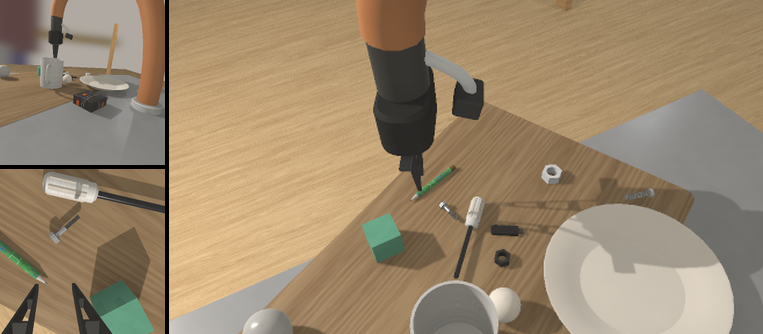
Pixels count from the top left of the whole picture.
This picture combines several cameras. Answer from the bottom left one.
Aiming the tool tip at the pen at <8, 252> without moving forward requires 2 in to the left and 0 in up.
To bring the tool in line with the screwdriver at <91, 192>, nudge it right.
The distance separating the bolt at <62, 230> from the fingertips is 2 in.
Pointing the fingers straight at the block at <121, 310> calls for a shift of 2 in to the right and 1 in down.
The pen at <8, 252> lies ahead of the gripper tips, along the gripper axis, by 2 in.
To be aimed dead at the screwdriver at <91, 192>, I should move in my camera view up.
